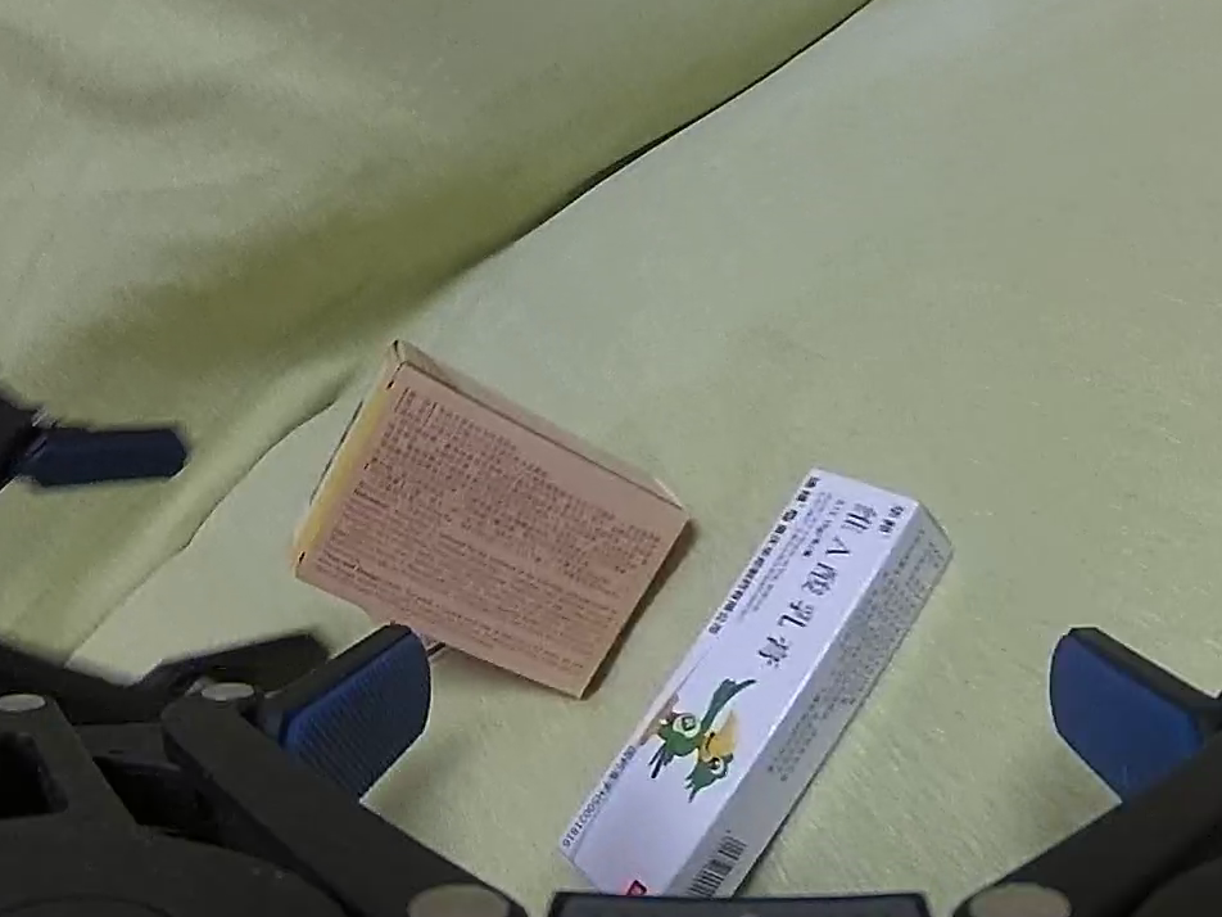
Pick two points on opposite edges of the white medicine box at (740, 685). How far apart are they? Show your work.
True size ≈ 4.1 cm
Edge pixels: (689, 650), (834, 749)
Apparent size = √((834 - 689)² + (749 - 650)²) = 176 px
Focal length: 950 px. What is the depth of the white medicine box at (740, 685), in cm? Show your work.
Distance from the camera = focal length · true size / apparent size = 950 · 4.1 / 176 = 22.1 cm
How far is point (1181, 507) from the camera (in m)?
0.220
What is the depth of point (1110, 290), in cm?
28.7
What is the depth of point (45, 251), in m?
0.431
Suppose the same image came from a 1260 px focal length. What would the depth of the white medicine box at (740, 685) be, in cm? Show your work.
Distance from the camera = focal length · true size / apparent size = 1260 · 4.1 / 176 = 29.4 cm
